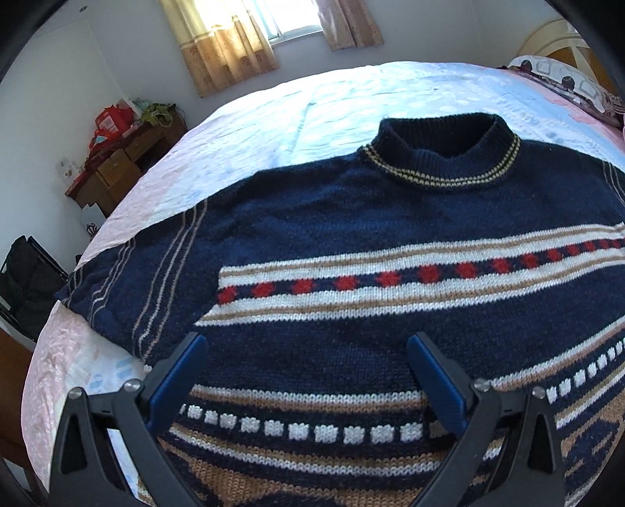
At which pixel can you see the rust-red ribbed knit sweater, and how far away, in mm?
I'd need a view that shows the rust-red ribbed knit sweater, and this one doesn't.
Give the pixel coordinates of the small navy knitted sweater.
(352, 218)
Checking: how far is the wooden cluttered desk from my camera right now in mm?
1214mm.
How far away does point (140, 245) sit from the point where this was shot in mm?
276mm or so.
